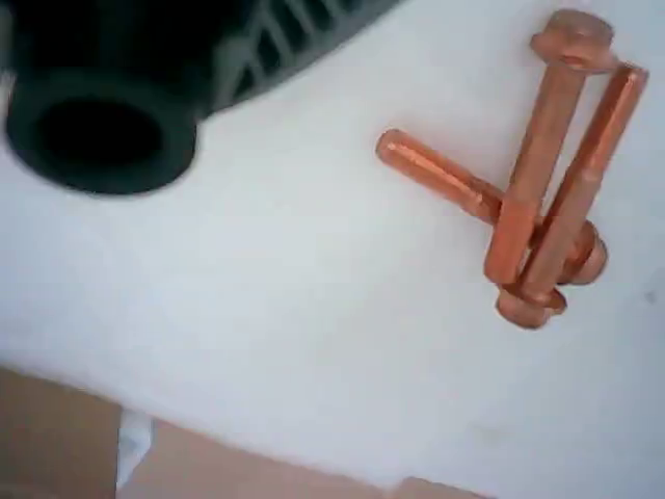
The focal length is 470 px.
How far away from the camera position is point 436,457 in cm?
18.5

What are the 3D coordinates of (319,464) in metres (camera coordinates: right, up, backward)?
(-0.009, -0.085, -0.188)

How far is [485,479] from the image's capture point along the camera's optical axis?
0.186 metres

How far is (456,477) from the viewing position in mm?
186

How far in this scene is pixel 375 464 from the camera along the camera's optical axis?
0.613 feet

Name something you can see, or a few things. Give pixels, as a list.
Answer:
- black sleeve (100, 130)

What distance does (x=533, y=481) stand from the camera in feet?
0.599

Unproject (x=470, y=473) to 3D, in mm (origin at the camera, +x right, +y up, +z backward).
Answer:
(50, -89, -186)

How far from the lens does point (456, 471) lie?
186 millimetres

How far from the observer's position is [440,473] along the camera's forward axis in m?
0.186

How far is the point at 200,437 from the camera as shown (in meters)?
0.179
